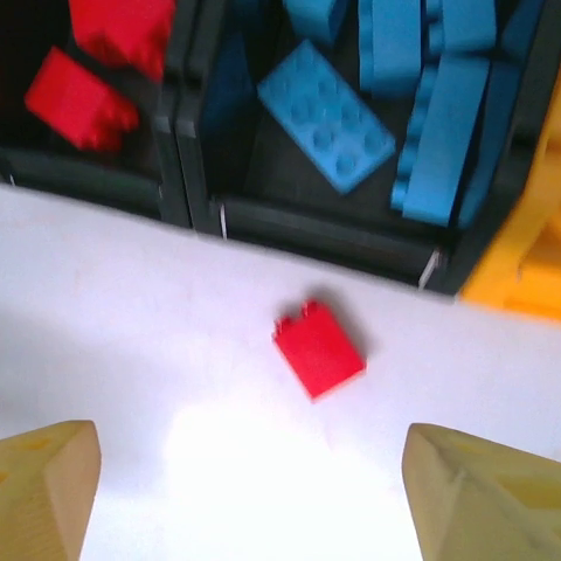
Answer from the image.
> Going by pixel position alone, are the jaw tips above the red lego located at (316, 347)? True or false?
false
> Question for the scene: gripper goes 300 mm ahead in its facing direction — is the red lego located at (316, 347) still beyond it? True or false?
false
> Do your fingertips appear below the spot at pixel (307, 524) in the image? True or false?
false
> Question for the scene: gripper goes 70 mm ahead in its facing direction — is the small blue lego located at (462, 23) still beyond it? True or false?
true
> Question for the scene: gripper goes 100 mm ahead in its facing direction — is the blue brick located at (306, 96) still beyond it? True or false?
true
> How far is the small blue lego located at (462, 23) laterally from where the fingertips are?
8.5 cm to the right
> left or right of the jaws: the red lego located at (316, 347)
right
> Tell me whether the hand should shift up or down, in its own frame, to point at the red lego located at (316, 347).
down
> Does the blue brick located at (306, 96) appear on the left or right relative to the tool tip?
right
